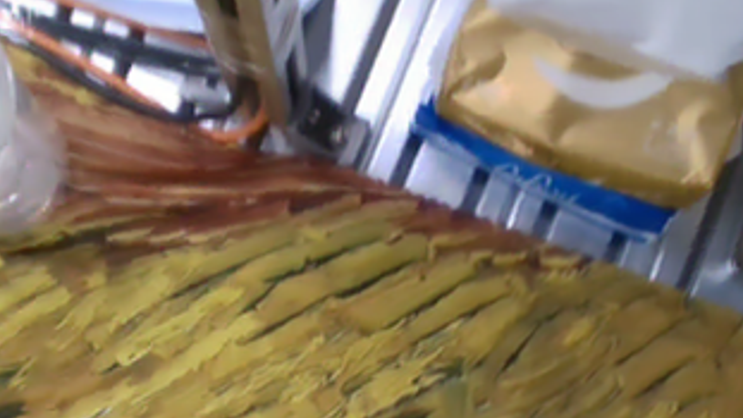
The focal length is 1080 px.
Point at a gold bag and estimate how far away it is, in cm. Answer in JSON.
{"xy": [646, 149], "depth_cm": 48.8}
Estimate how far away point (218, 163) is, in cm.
56.2
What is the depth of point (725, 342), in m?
0.56
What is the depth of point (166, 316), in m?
0.56
